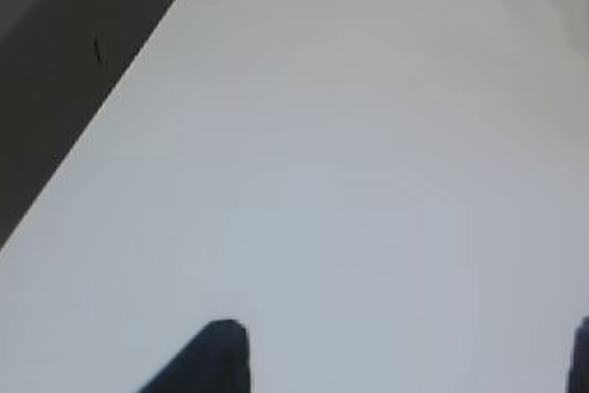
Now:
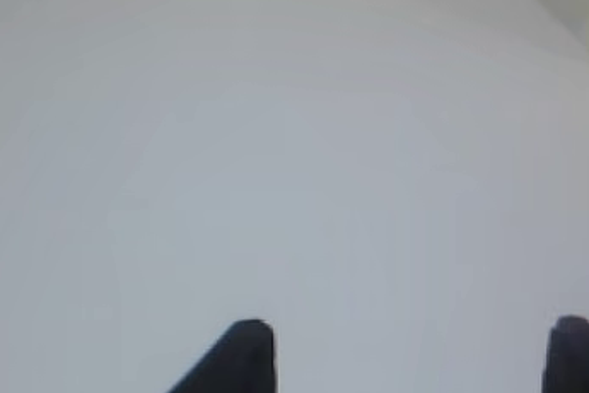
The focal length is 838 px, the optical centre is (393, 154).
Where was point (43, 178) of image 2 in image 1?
[217, 221]
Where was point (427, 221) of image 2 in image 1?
[526, 308]
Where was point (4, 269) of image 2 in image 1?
[179, 289]
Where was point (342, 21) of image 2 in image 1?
[472, 127]
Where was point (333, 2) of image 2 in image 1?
[467, 110]
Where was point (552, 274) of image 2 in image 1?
out of view
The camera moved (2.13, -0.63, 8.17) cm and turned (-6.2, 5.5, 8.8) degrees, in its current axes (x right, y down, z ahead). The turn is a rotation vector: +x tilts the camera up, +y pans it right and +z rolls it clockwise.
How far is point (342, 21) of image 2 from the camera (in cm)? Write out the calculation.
In image 1: (472, 127)
Lens distortion: small
Without the rotation = (472, 127) rotated by (6.2, -5.5, -8.8) degrees = (380, 30)
Shift in x = 380 - 342 = 38 px
Pixels from centre = 380 - 393 = -13 px
Depth = (focal length * move right - pixels from centre * move ahead) / shift = (838 * 2.13 - (-13) * 8.17) / 38 = (1784.94 - (-106.21)) / 38 = 1891.15 / 38 = 49.8 cm
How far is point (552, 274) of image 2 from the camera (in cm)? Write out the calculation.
In image 1: out of view, so can't triangulate
Depth by eye ~ 40.2 cm
